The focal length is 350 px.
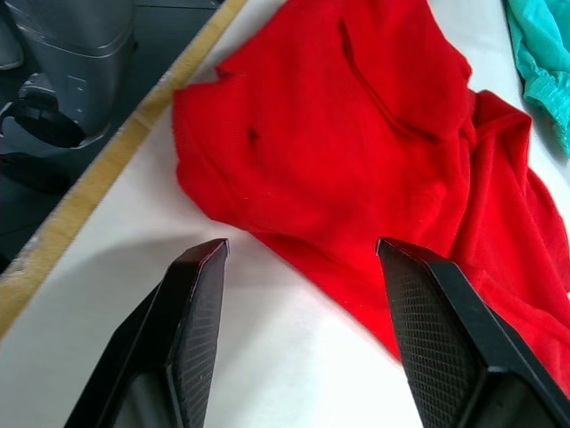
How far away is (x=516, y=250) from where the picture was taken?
0.222m

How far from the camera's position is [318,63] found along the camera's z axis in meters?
0.167

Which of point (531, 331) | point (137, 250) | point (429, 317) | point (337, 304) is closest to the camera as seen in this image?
point (429, 317)

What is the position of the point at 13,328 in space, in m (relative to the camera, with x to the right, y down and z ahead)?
(-0.071, 0.031, 0.090)

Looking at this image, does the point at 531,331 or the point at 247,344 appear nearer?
the point at 247,344

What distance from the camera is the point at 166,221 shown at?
11.7cm

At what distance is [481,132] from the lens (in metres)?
0.233

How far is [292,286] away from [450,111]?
146 millimetres

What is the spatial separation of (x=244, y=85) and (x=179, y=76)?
0.025m

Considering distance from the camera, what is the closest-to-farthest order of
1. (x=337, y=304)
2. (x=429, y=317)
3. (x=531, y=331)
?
(x=429, y=317) → (x=337, y=304) → (x=531, y=331)

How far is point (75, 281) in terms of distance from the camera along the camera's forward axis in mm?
101

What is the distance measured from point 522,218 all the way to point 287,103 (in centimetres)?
17.8

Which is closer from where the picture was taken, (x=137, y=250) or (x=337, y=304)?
(x=137, y=250)

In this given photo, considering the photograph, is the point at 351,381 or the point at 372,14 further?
the point at 372,14

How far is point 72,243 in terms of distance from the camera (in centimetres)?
10.3

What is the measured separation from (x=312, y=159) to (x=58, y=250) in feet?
0.317

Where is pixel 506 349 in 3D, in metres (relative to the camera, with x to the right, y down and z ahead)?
(0.037, 0.023, 0.058)

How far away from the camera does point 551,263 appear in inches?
8.71

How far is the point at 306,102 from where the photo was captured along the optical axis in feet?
0.511

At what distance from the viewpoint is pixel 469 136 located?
22.2cm

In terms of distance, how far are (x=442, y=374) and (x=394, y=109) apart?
0.164 meters

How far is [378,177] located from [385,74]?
0.215ft

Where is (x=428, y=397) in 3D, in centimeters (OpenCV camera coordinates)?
(2.9, 3.8, 7.1)
